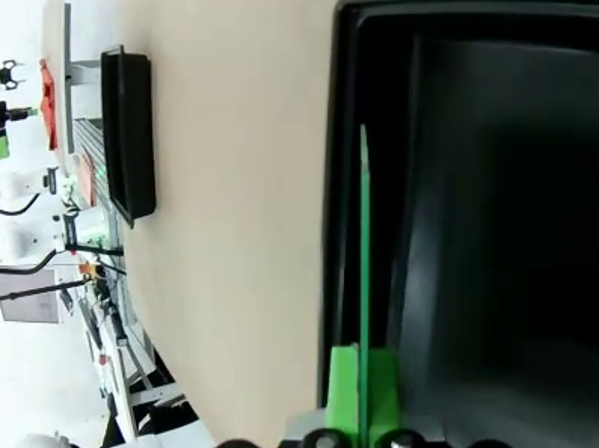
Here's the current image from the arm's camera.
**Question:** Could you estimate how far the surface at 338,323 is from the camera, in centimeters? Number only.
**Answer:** 21.1

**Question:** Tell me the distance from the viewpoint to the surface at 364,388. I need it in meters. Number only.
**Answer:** 0.124

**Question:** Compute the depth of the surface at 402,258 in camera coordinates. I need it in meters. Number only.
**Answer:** 0.212

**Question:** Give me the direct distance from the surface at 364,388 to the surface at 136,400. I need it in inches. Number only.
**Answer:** 80.5

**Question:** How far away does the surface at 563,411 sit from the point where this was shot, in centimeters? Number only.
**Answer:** 15.1

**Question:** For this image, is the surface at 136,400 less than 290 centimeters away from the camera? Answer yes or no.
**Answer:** Yes.

